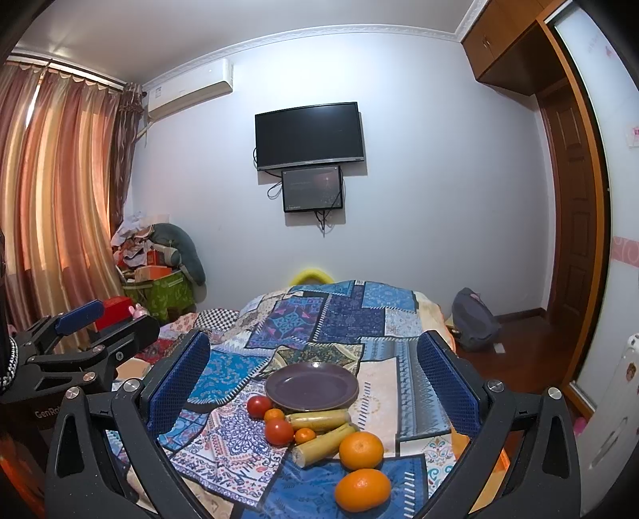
| camera depth of the dark purple plate | 1.6 feet |
| the spot at pixel (413,172) ↔ the spot at pixel (179,270) distance | 6.0 feet |
| lens-to-dark bag distance | 4.5 feet |
| lens-to-spot at pixel (385,225) distance | 5.3 feet |
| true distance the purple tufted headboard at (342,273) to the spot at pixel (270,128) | no purple tufted headboard visible |
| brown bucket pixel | brown bucket not visible |
